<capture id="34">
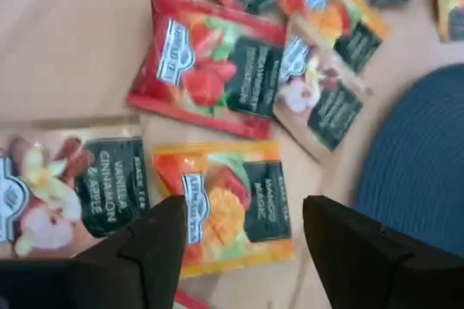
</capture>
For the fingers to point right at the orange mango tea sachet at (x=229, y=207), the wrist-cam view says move down.
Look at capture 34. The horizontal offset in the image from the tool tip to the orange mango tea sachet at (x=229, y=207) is 0.4 centimeters to the left.
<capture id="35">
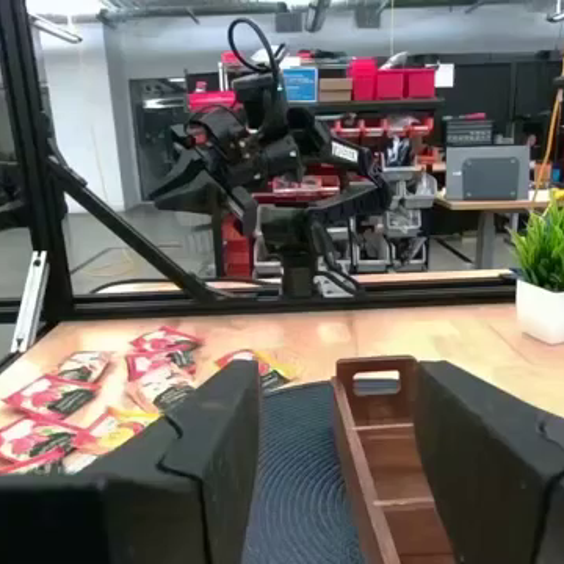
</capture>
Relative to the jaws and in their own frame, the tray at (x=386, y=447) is 6.1 centimeters to the right, 18.2 centimeters down and 20.5 centimeters forward.
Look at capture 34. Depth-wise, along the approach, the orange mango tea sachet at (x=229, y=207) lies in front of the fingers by 3.3 centimeters.
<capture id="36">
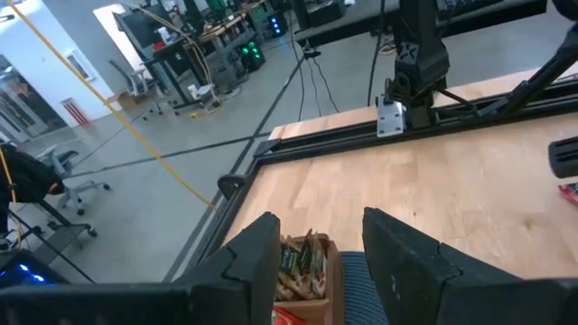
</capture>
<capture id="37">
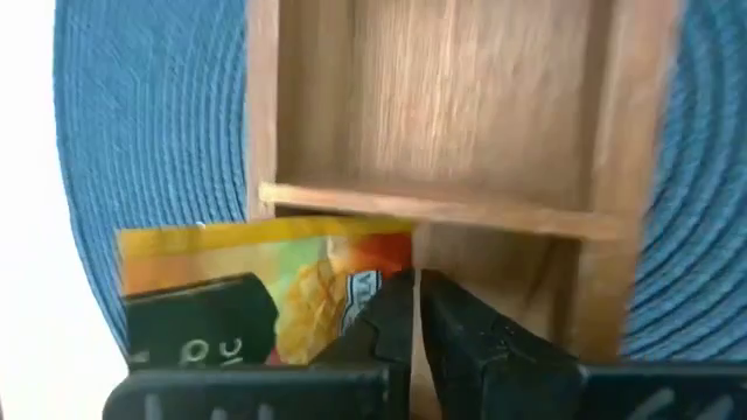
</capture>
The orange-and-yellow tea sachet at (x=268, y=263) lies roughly 4.6 centimeters from the fingertips.
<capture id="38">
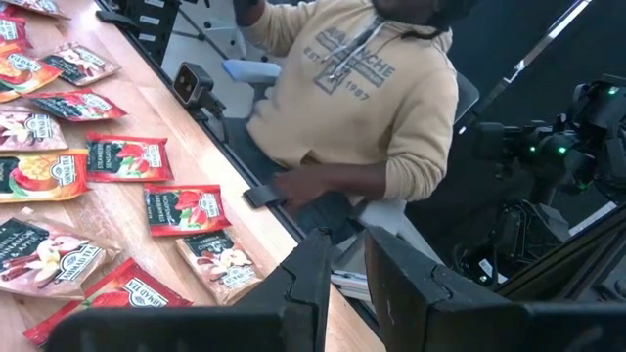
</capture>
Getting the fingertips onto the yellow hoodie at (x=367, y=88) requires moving 7.2 centimeters to the right, 1.8 centimeters up and 43.7 centimeters forward.
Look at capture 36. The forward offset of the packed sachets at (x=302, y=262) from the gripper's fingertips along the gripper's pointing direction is 19.0 centimeters.
